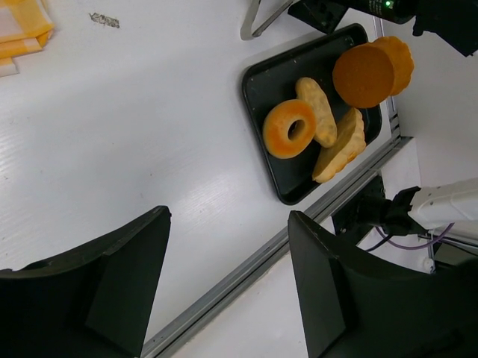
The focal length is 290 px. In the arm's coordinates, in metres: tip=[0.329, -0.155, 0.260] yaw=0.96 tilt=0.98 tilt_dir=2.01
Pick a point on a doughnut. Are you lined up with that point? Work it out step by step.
Doughnut: at (284, 139)
Where the gripper would land if lowered straight down: (111, 181)
Gap right in the picture ≈ 0.246 m
Gap up in the picture ≈ 0.058 m
Picture right, in the arm's axes = (cos(yaw), sin(yaw)) = (cos(0.96), sin(0.96)) = (0.574, 0.819)
Picture up, in the arm's axes = (-sin(yaw), cos(yaw)) = (-0.819, 0.574)
Move = gap right * picture right + gap up * picture up = 0.246 * (0.574, 0.819) + 0.058 * (-0.819, 0.574) = (0.094, 0.235) m
Goal = tip + move = (0.329, -0.155) + (0.094, 0.235) = (0.423, 0.080) m
Length of the move = sqrt(0.094^2 + 0.235^2) = 0.253 m
Lined up (within 0.02 m)? 0.253 >= 0.02, so no
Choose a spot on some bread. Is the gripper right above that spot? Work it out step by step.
Bread: at (349, 145)
Where the gripper would land if lowered straight down: (111, 181)
Gap right in the picture ≈ 0.374 m
Gap up in the picture ≈ 0.052 m
Picture right, in the arm's axes = (cos(yaw), sin(yaw)) = (cos(0.96), sin(0.96)) = (0.574, 0.819)
Picture up, in the arm's axes = (-sin(yaw), cos(yaw)) = (-0.819, 0.574)
Move = gap right * picture right + gap up * picture up = 0.374 * (0.574, 0.819) + 0.052 * (-0.819, 0.574) = (0.172, 0.336) m
Goal = tip + move = (0.329, -0.155) + (0.172, 0.336) = (0.501, 0.181) m
Length of the move = sqrt(0.172^2 + 0.336^2) = 0.377 m
Lined up (within 0.02 m)? 0.377 >= 0.02, so no
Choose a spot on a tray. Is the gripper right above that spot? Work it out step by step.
Tray: at (269, 81)
Where the gripper would land if lowered straight down: (111, 181)
Gap right in the picture ≈ 0.245 m
Gap up in the picture ≈ 0.153 m
Picture right, in the arm's axes = (cos(yaw), sin(yaw)) = (cos(0.96), sin(0.96)) = (0.574, 0.819)
Picture up, in the arm's axes = (-sin(yaw), cos(yaw)) = (-0.819, 0.574)
Move = gap right * picture right + gap up * picture up = 0.245 * (0.574, 0.819) + 0.153 * (-0.819, 0.574) = (0.015, 0.288) m
Goal = tip + move = (0.329, -0.155) + (0.015, 0.288) = (0.344, 0.133) m
Length of the move = sqrt(0.015^2 + 0.288^2) = 0.288 m
Lined up (within 0.02 m)? 0.288 >= 0.02, so no
